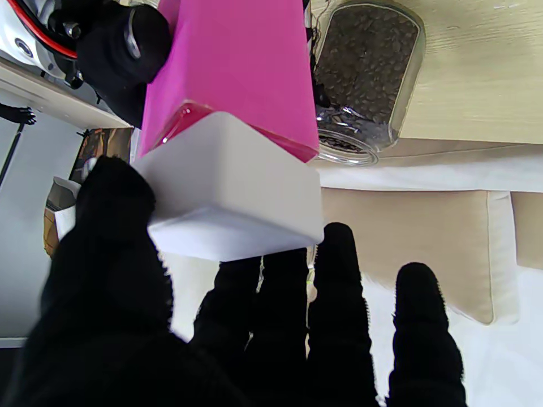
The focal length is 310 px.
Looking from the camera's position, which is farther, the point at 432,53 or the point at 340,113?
the point at 432,53

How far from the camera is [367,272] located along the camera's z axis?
24.79 inches

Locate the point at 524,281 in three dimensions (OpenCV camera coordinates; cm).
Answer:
(35.5, 10.9, 42.5)

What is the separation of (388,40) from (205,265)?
35.97 inches

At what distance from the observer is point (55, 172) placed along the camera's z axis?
243.4 centimetres

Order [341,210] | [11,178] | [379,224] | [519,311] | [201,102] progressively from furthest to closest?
[11,178]
[341,210]
[379,224]
[519,311]
[201,102]

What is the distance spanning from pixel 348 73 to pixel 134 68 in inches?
8.57

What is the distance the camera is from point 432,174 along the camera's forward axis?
1.970 ft

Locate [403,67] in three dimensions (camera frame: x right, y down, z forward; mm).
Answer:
(125, -128, 293)

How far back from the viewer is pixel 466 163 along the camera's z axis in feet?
1.826

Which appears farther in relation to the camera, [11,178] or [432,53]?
[11,178]

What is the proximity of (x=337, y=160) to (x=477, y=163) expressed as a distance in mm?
330

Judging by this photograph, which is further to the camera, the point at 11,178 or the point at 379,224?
the point at 11,178

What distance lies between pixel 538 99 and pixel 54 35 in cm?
47.5

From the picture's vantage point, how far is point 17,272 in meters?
2.355

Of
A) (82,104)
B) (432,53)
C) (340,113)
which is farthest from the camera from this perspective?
(82,104)

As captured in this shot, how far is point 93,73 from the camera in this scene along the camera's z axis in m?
0.146

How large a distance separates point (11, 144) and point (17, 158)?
0.345 ft

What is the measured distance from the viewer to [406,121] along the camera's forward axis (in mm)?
524

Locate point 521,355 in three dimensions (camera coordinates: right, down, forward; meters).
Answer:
(0.332, 0.201, 0.400)

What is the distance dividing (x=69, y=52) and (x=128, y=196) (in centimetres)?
16.5

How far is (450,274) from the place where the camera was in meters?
0.503

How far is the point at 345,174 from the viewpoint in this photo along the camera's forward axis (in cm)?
76.4
